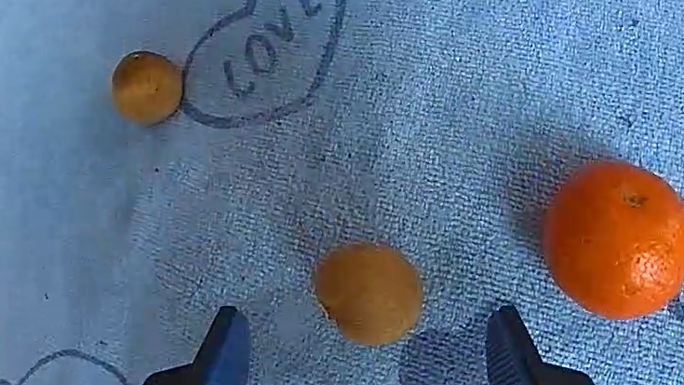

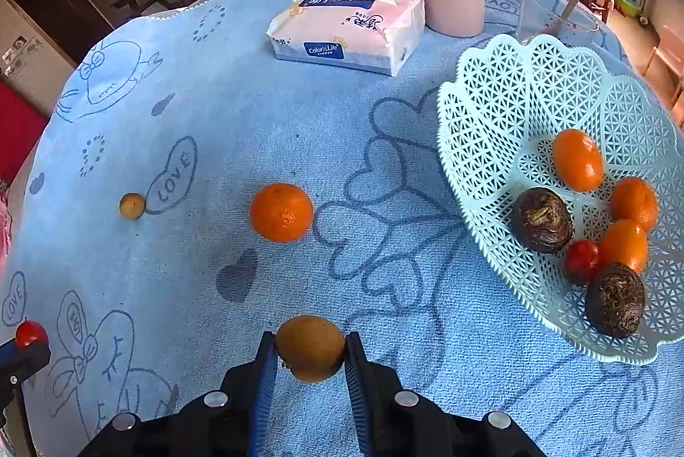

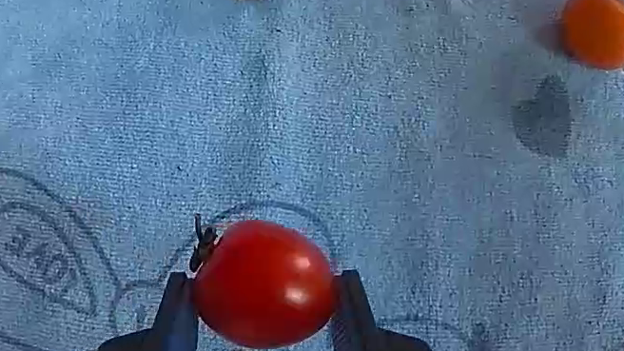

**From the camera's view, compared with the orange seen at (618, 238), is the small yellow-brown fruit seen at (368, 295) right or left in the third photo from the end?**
Left

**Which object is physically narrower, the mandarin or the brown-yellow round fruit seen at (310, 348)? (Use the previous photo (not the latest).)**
The brown-yellow round fruit

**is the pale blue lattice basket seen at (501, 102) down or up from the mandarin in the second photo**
Up

